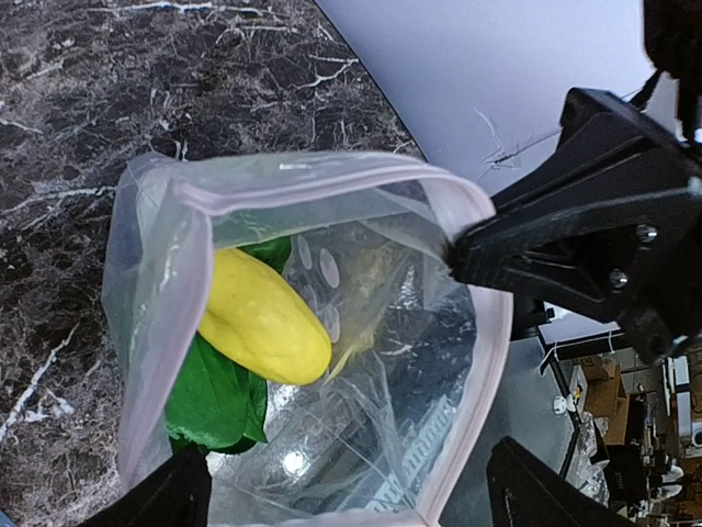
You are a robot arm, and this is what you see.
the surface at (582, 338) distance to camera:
0.656 m.
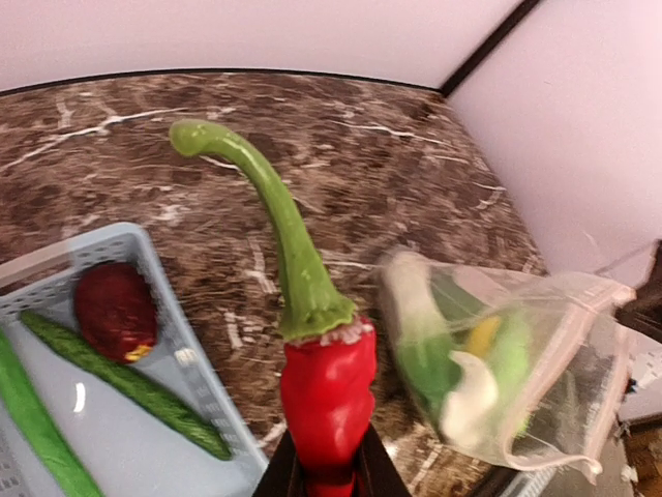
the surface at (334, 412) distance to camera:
0.067 m.
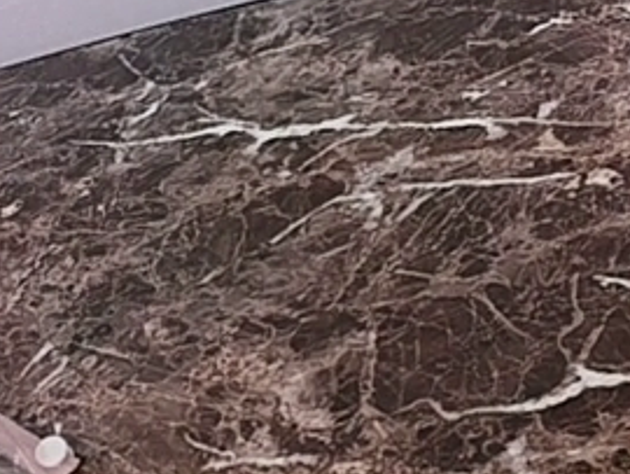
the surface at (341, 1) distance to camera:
0.510 m.
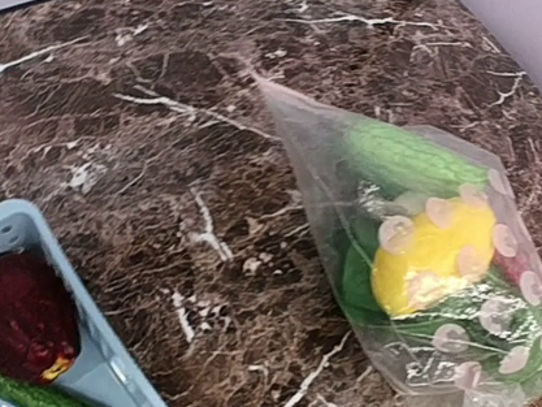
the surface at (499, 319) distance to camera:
0.272 m.
